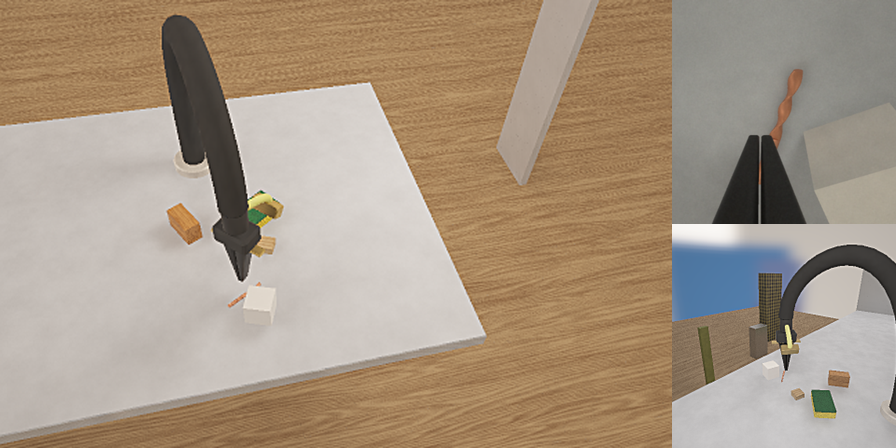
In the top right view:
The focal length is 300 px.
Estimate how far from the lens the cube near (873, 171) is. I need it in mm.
about 125 mm
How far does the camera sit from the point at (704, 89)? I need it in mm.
about 156 mm
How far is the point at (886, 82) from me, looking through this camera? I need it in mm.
about 159 mm
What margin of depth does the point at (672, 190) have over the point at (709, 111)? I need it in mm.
about 26 mm
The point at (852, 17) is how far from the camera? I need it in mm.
about 143 mm
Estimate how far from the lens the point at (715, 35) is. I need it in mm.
about 143 mm
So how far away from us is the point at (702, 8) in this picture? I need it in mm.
about 138 mm
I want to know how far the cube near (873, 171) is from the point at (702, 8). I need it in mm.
about 106 mm
